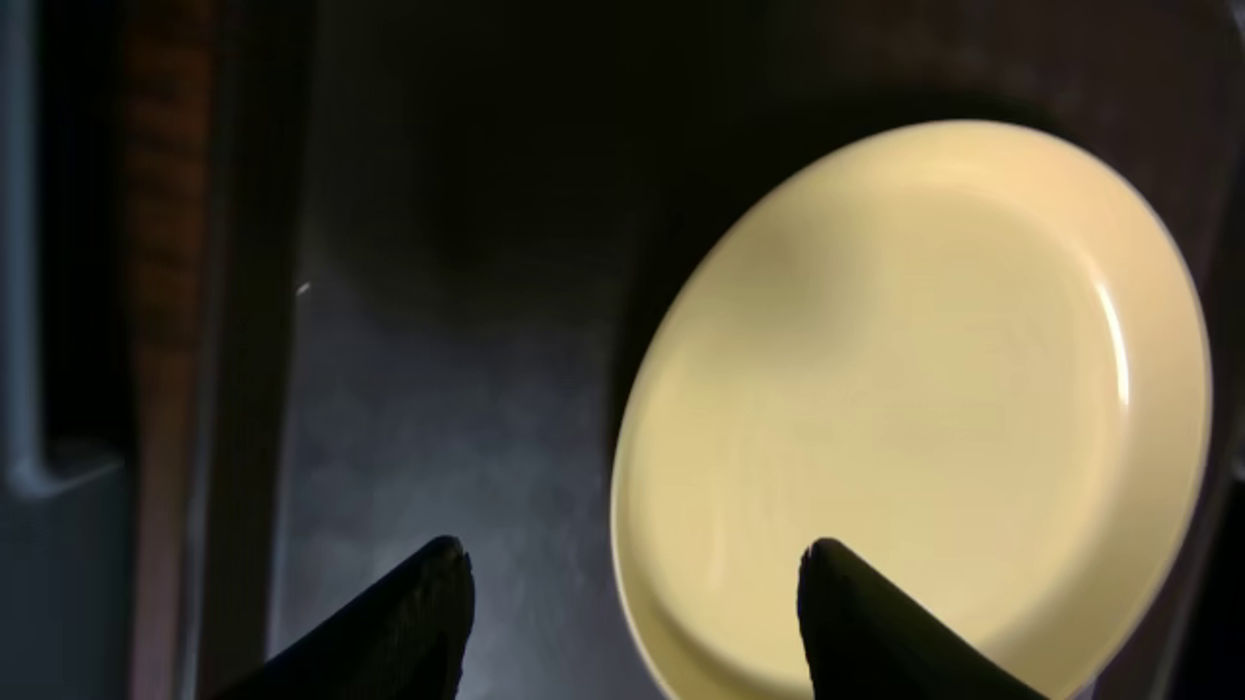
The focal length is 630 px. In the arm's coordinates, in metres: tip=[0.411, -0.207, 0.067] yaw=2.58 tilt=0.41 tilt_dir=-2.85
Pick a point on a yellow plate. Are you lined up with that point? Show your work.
Yellow plate: at (923, 387)
Where the gripper would land: (549, 441)
Error right in the image ≈ 0.110 m
Error up in the image ≈ 0.010 m
Image right, in the arm's axes = (cos(yaw), sin(yaw)) = (cos(2.58), sin(2.58)) = (-0.846, 0.533)
Image up, in the arm's axes = (-sin(yaw), cos(yaw)) = (-0.533, -0.846)
Move = error right × image right + error up × image up = 0.110 × (-0.846, 0.533) + 0.010 × (-0.533, -0.846) = (-0.098, 0.050) m
Goal = tip + move = (0.411, -0.207) + (-0.098, 0.050) = (0.313, -0.157) m
Length of the move = √((-0.098)² + 0.050²) = 0.110 m
Lined up (within 0.02 m)? 0.110 ≥ 0.02, so no
